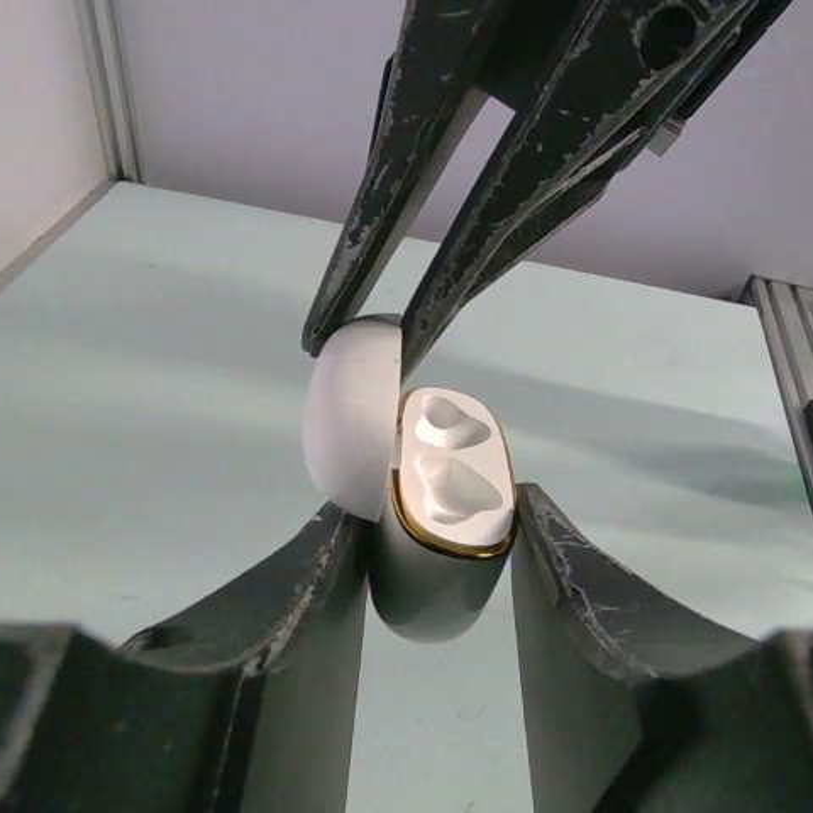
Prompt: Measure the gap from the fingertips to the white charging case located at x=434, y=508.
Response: The fingertips are 2.6 centimetres from the white charging case located at x=434, y=508.

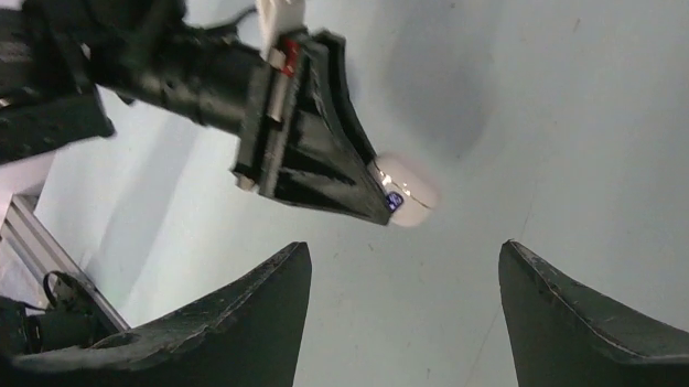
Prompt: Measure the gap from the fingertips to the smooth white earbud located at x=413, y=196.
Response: The fingertips are 16.7 centimetres from the smooth white earbud located at x=413, y=196.

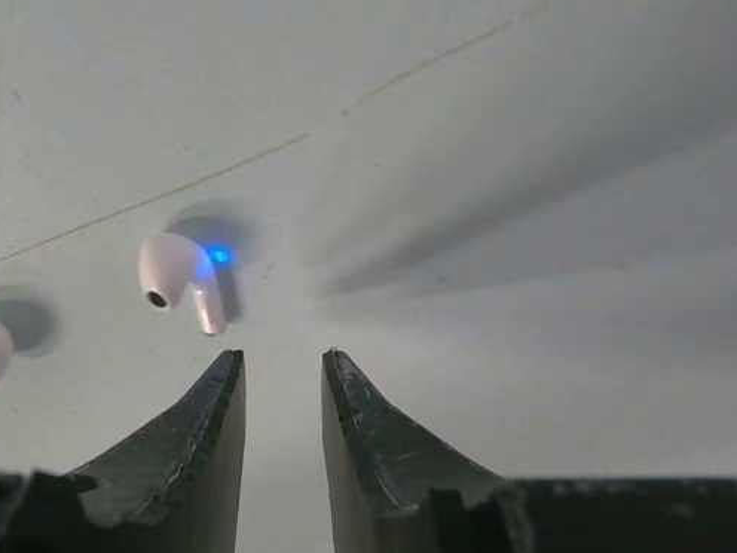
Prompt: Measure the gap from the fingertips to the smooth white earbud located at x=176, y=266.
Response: The fingertips are 3.3 centimetres from the smooth white earbud located at x=176, y=266.

